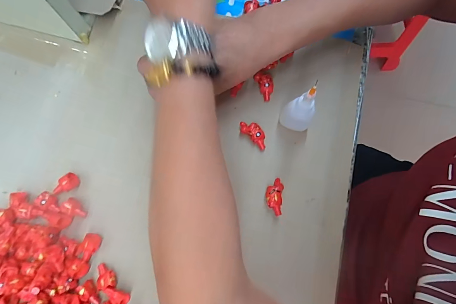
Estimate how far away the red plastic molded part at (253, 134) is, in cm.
31.4
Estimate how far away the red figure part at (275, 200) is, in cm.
29.6
